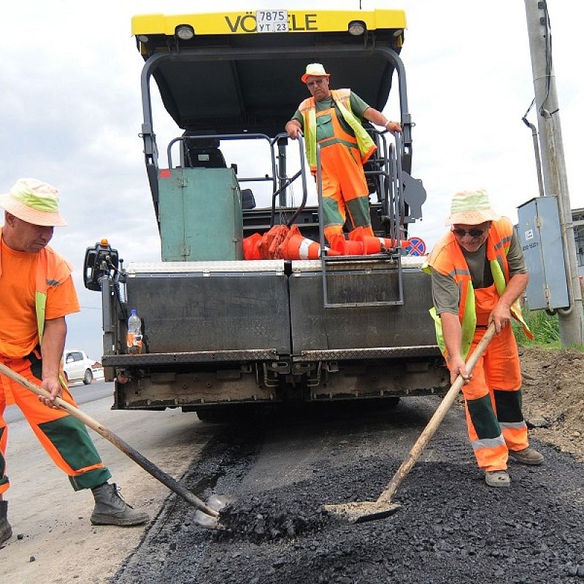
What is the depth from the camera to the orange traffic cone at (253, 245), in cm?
502.0
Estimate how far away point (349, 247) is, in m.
4.492
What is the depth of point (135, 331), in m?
4.207
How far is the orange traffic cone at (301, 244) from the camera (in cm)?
459.4
